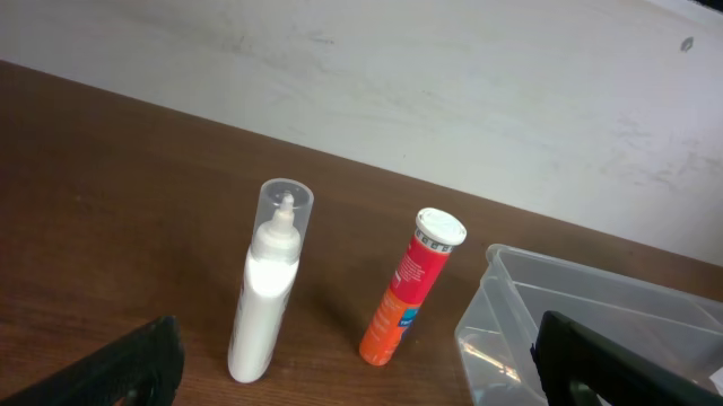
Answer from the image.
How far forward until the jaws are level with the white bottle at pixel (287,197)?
110 mm

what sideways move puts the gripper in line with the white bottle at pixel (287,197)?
left: 40 mm

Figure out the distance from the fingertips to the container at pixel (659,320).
404 mm

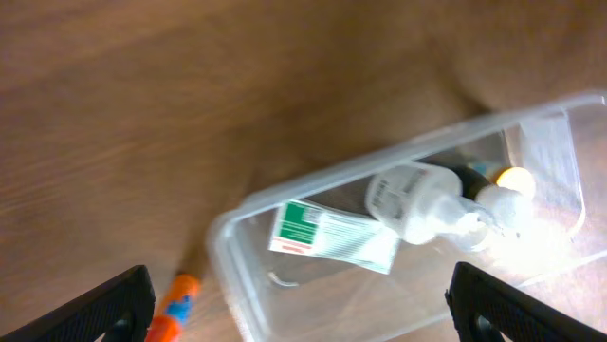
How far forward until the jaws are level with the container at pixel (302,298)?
164 mm

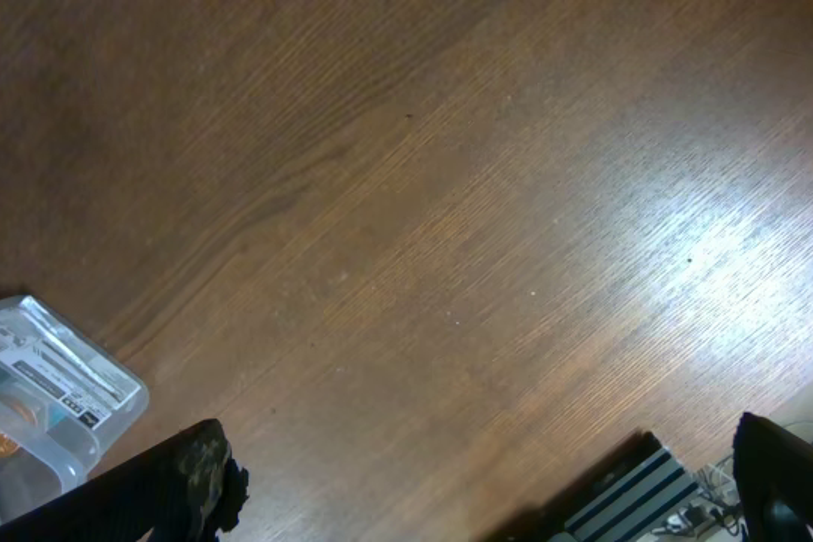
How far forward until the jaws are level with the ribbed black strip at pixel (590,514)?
205 mm

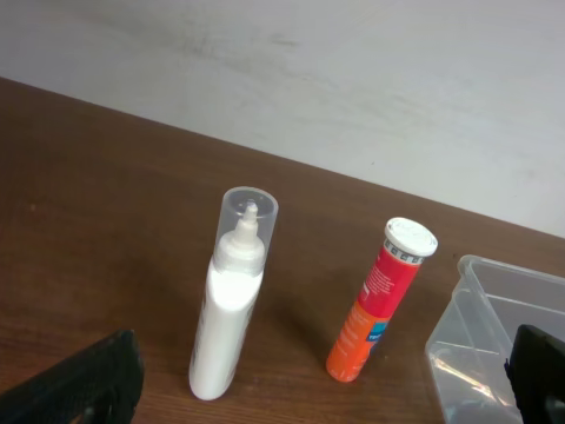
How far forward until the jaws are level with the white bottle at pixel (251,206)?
111 mm

